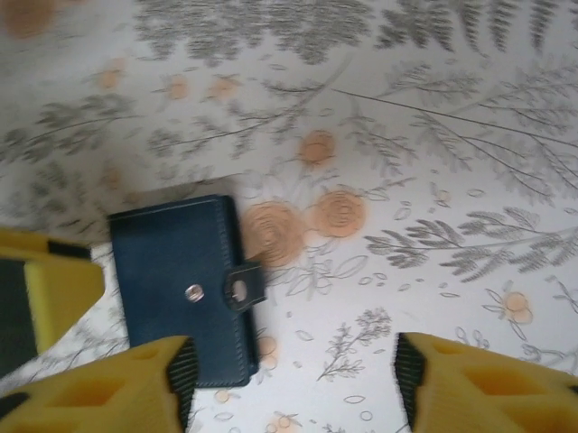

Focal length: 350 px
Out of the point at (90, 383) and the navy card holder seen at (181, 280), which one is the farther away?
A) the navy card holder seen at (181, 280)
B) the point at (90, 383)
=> A)
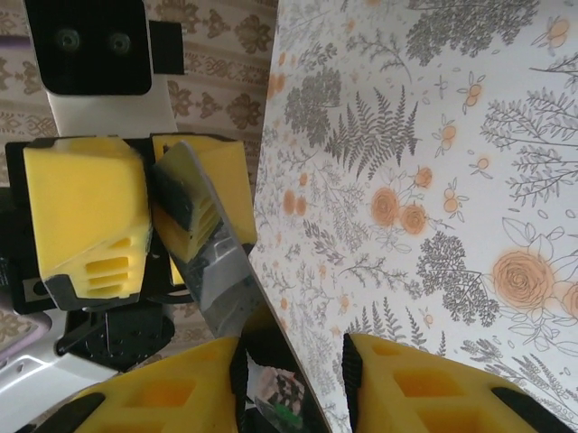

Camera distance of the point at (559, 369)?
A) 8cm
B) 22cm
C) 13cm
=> B)
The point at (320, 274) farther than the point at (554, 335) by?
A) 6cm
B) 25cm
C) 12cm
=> B)
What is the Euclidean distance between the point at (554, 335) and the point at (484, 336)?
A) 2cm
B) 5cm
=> B)
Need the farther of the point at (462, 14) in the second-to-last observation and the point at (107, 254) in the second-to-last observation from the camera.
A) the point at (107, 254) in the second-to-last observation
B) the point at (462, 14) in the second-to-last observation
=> A)
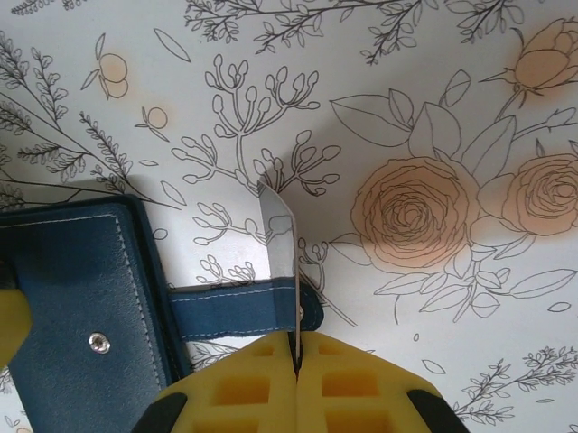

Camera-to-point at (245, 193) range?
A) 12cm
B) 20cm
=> A)
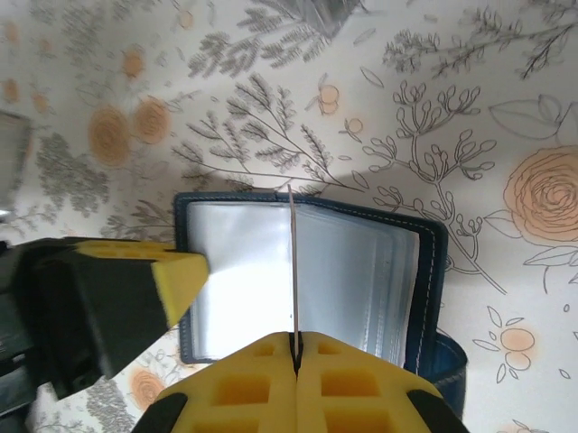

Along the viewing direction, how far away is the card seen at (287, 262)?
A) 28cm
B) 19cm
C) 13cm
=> B)
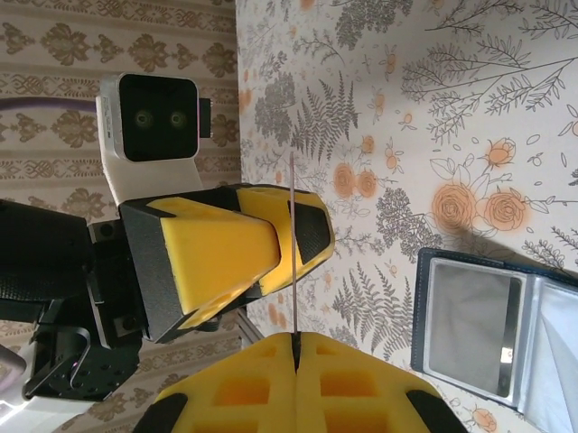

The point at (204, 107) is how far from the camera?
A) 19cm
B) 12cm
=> A)
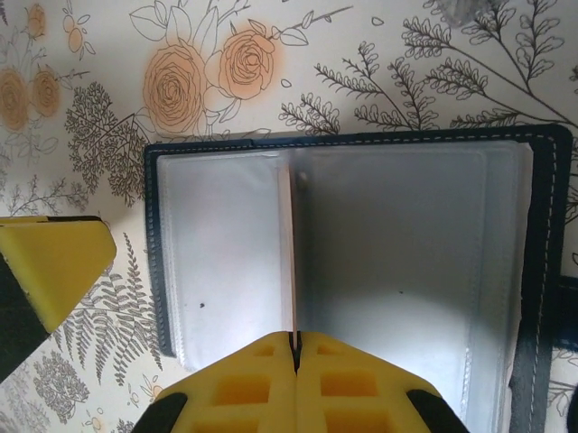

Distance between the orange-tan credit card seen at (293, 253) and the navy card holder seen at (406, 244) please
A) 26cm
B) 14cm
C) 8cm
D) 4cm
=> D)
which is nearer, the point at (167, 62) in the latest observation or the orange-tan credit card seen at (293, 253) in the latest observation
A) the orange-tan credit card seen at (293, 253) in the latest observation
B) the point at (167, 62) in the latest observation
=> A)
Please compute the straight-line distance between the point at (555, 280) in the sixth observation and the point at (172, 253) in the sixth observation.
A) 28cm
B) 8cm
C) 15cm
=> C)
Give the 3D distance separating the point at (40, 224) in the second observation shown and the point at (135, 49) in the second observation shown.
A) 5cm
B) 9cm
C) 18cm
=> B)
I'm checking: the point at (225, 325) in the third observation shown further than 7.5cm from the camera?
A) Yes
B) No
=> A)
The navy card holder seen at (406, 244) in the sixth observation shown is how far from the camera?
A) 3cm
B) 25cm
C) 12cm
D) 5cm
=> C)
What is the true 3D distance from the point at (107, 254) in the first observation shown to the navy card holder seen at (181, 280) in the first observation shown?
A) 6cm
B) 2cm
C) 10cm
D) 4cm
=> A)
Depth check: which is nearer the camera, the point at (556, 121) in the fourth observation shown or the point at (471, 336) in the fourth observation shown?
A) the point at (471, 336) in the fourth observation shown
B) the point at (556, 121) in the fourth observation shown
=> B)
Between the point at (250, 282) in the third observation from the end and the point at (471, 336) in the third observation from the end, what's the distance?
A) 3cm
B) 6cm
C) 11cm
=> C)
